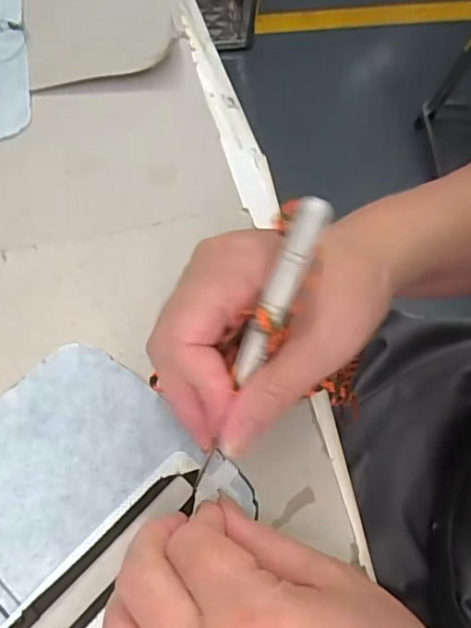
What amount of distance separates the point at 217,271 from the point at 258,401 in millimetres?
53

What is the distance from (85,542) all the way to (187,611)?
73 mm

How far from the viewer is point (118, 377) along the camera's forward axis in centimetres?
25.9

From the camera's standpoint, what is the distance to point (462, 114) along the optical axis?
148.9 cm

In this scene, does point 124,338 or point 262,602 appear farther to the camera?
point 124,338

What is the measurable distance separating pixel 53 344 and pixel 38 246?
0.063 meters

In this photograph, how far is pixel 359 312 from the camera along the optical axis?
0.213 metres

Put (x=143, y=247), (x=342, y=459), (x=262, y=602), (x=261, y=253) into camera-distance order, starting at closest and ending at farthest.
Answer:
(x=262, y=602), (x=261, y=253), (x=342, y=459), (x=143, y=247)

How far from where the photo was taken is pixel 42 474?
0.234m

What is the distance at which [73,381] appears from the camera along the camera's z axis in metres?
0.256

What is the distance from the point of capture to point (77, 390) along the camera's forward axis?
25.4 cm

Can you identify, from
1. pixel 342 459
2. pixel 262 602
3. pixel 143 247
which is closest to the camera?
pixel 262 602

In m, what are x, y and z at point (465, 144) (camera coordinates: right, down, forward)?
(0.637, -0.463, 1.546)

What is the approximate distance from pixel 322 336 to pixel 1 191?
0.213 meters

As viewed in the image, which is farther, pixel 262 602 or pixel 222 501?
pixel 222 501

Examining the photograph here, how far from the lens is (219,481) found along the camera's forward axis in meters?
0.237

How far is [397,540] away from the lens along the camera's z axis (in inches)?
15.80

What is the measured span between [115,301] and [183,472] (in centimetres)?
9.8

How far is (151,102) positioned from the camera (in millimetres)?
353

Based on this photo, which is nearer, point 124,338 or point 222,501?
point 222,501

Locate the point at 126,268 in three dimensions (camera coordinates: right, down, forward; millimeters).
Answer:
(-61, -24, 292)

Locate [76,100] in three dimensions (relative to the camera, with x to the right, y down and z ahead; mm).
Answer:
(-104, -137, 350)

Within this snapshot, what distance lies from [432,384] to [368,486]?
0.327 feet
